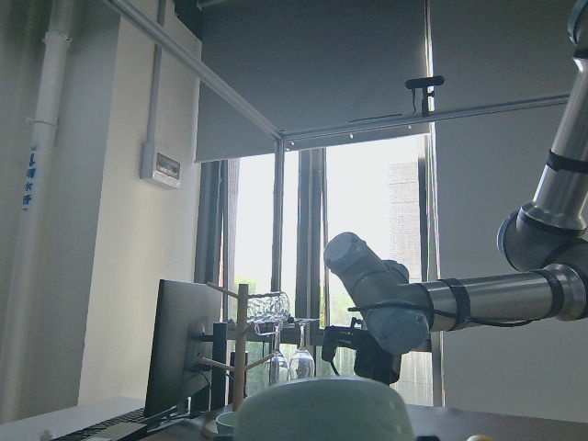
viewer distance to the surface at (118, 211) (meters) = 2.5
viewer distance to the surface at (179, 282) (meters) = 1.1
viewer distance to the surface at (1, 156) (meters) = 2.5
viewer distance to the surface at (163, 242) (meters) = 2.9
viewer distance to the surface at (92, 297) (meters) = 2.3
